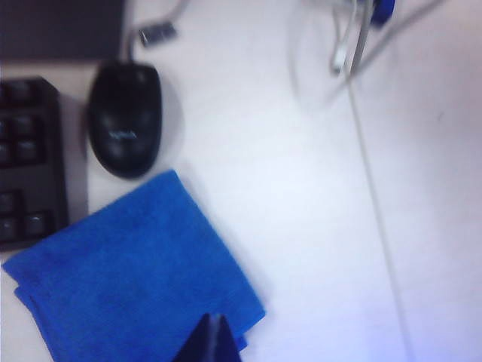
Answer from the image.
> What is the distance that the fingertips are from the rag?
Approx. 0.201 metres
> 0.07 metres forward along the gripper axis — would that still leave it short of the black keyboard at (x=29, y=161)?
Yes
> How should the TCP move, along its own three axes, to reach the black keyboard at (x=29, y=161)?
0.160 metres to the left, 0.036 metres down, 0.173 metres forward
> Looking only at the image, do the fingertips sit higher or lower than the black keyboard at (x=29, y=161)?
Lower
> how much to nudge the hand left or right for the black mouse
0.093 metres to the left
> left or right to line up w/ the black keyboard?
Left
